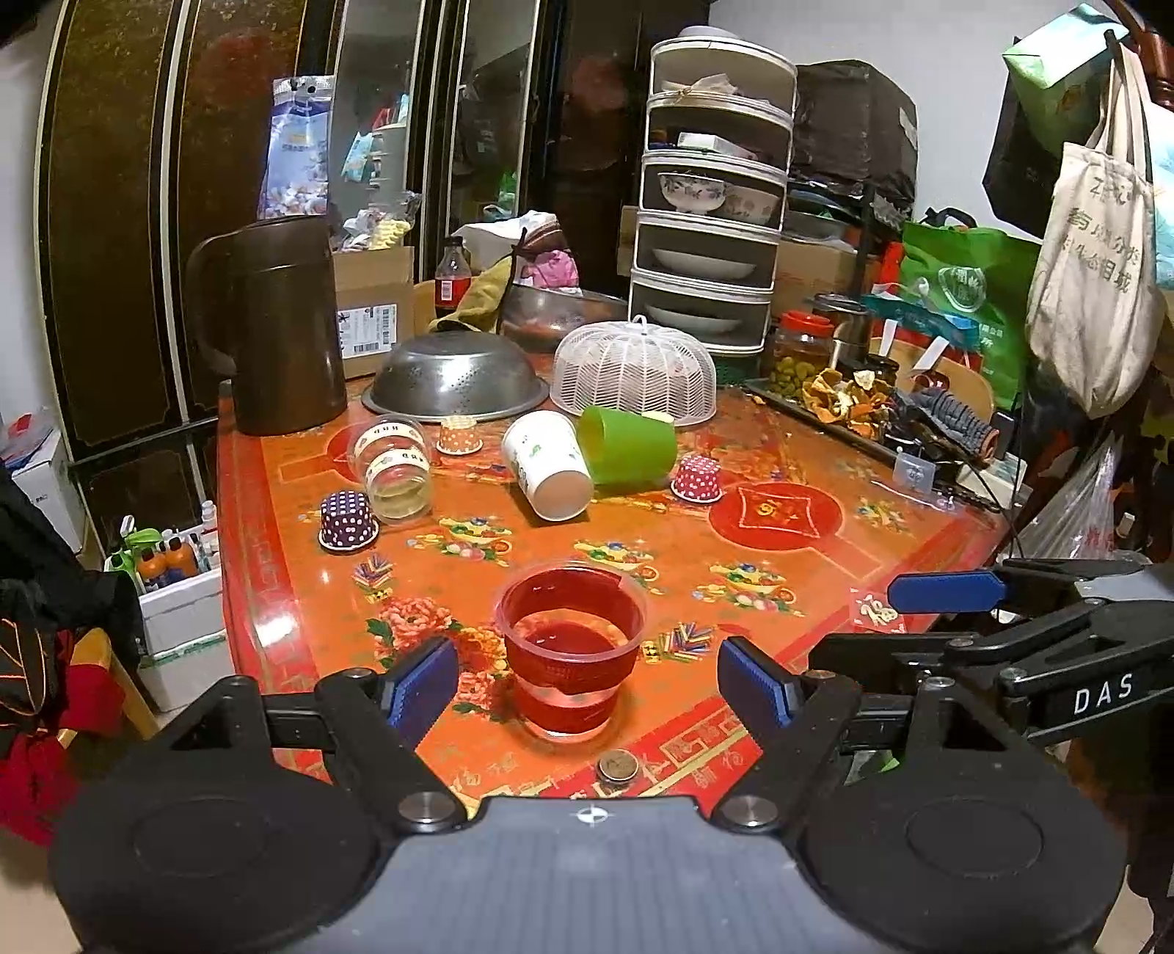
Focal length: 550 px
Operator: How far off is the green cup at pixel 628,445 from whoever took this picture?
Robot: 47.3 centimeters
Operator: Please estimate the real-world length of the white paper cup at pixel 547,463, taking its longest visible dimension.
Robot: 9.8 centimeters
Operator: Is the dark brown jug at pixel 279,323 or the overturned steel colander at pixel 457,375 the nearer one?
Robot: the dark brown jug
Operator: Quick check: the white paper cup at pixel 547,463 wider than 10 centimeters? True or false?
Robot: false
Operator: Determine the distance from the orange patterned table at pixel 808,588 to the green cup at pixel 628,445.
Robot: 19.5 centimeters
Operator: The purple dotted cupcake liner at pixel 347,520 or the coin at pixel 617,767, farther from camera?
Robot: the purple dotted cupcake liner
